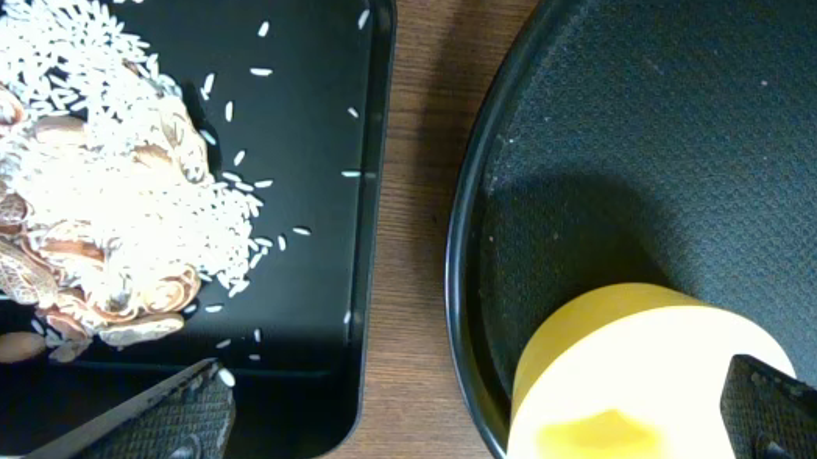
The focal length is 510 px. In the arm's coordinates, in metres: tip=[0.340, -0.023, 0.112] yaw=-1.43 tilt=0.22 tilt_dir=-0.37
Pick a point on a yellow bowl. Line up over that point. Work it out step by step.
Yellow bowl: at (621, 375)
Spot straight below the gripper: (449, 224)
Offset right in the picture ≈ 0.064 m
Offset up in the picture ≈ -0.055 m
Picture right, in the arm's axes = (cos(yaw), sin(yaw)) = (cos(-1.43), sin(-1.43)) = (0.140, -0.990)
Picture up, in the arm's axes = (-sin(yaw), cos(yaw)) = (0.990, 0.140)
Move = offset right * picture right + offset up * picture up = 0.064 * (0.140, -0.990) + (-0.055) * (0.990, 0.140) = (-0.045, -0.071) m
Goal = tip + move = (0.340, -0.023) + (-0.045, -0.071) = (0.295, -0.094) m
Length of the move = sqrt((-0.045)^2 + (-0.071)^2) = 0.084 m
Lined up before the move (within 0.02 m)? 0.084 >= 0.02, so no
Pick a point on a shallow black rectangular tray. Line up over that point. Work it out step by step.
Shallow black rectangular tray: at (326, 52)
Spot straight below the gripper: (449, 224)
Offset right in the picture ≈ -0.044 m
Offset up in the picture ≈ 0.064 m
Picture right, in the arm's axes = (cos(yaw), sin(yaw)) = (cos(-1.43), sin(-1.43)) = (0.140, -0.990)
Picture up, in the arm's axes = (-sin(yaw), cos(yaw)) = (0.990, 0.140)
Move = offset right * picture right + offset up * picture up = -0.044 * (0.140, -0.990) + 0.064 * (0.990, 0.140) = (0.057, 0.053) m
Goal = tip + move = (0.340, -0.023) + (0.057, 0.053) = (0.397, 0.030) m
Length of the move = sqrt(0.057^2 + 0.053^2) = 0.078 m
Lined up before the move (within 0.02 m)? 0.078 >= 0.02, so no
